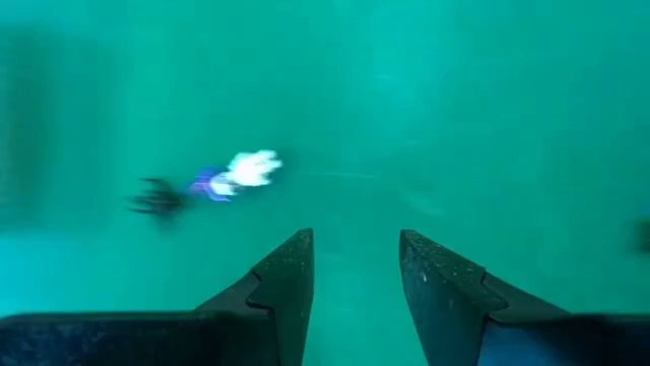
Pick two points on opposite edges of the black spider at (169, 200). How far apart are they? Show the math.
Real size ≈ 2.4 cm
Edges: (144, 194), (184, 205)
Size in the image = √((184 − 144)² + (205 − 194)²) = 41 px
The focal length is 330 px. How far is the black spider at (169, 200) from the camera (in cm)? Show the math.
Distance = focal length × real size ÷ size in the image = 330 × 2.4 ÷ 41 = 19.3 cm
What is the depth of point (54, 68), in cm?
17.6
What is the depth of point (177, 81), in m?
0.179
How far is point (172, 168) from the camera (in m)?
0.187
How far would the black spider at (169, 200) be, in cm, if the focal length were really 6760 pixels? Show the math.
Distance = focal length × real size ÷ size in the image = 6760 × 2.4 ÷ 41 = 395.7 cm
